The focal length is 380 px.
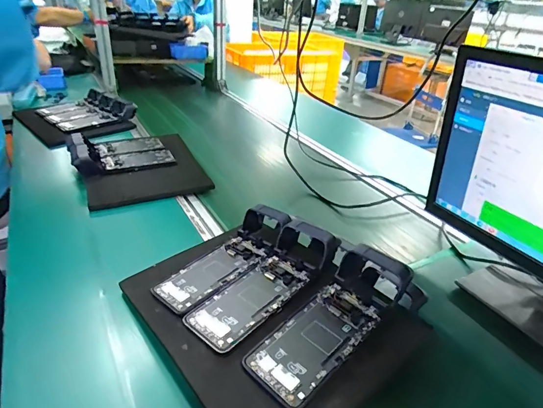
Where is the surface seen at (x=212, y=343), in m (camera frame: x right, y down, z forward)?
(-0.065, 0.154, 0.423)

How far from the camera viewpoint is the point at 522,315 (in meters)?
0.569

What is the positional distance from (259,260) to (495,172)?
35.1 centimetres

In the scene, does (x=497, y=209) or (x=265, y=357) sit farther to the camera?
(x=497, y=209)

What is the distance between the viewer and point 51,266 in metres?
1.036

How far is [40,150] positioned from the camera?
38.09 inches

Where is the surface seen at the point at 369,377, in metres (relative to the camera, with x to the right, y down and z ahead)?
(0.102, 0.179, 0.396)

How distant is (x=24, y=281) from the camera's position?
1.048 m

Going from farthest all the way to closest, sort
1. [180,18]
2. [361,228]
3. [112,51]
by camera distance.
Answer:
[180,18] > [112,51] > [361,228]

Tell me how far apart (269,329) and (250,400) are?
0.079 metres

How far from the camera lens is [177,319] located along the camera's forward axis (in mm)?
472

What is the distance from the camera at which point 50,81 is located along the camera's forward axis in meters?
1.324

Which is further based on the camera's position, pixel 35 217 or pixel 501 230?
pixel 35 217

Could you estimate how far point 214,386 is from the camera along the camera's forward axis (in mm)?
394

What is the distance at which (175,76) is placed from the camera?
5.329ft

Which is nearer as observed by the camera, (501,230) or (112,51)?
(501,230)

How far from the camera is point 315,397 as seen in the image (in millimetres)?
372

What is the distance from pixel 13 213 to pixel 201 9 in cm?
187.6

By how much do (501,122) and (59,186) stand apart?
0.978m

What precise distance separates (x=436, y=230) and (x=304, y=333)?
1.567 feet

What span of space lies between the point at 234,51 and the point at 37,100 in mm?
1182

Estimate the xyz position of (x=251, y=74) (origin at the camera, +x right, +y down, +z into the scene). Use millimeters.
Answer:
(-116, -736, 2180)

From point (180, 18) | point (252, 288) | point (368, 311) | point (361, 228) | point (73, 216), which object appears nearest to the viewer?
point (368, 311)
